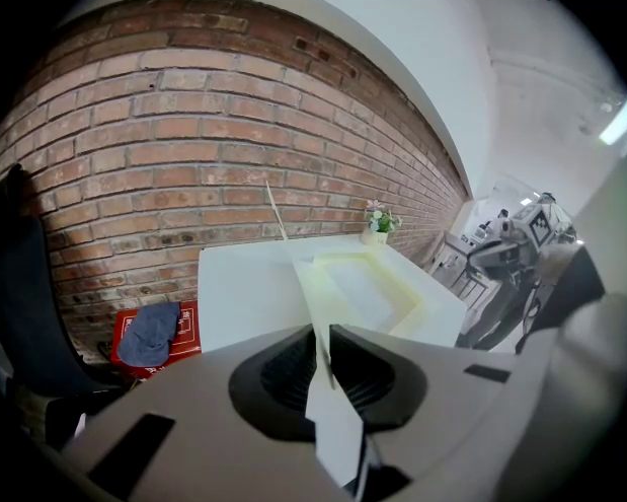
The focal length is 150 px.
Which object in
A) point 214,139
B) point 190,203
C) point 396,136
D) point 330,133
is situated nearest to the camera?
point 214,139

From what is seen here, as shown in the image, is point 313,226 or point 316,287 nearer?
point 316,287

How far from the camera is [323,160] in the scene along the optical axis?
0.473 m

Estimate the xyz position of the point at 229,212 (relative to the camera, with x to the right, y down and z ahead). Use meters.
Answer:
(-0.249, -0.114, 0.415)

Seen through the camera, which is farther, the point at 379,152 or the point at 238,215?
the point at 379,152

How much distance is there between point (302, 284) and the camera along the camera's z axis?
400 millimetres

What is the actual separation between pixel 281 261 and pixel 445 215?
2177 mm

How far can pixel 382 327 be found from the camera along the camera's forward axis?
325 millimetres

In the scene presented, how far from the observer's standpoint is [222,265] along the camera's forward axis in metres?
0.385

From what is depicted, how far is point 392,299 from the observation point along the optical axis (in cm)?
40.7

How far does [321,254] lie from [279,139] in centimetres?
36.5

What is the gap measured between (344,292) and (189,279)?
0.516 m

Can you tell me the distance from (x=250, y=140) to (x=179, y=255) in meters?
0.395

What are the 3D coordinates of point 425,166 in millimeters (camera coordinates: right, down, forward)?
(737, -560, 791)

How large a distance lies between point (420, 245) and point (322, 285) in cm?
171.2

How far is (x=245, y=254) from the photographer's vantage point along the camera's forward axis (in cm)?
44.8

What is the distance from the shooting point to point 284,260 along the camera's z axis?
1.540 ft

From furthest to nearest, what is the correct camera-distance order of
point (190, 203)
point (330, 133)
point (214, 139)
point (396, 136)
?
point (396, 136) → point (330, 133) → point (190, 203) → point (214, 139)

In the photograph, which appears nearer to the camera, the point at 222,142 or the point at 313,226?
the point at 222,142

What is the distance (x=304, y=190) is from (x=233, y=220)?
0.252m

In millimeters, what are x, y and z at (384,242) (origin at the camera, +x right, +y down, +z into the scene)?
(344, -40, 697)

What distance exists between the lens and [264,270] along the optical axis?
41.0cm

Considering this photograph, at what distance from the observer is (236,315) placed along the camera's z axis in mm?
278
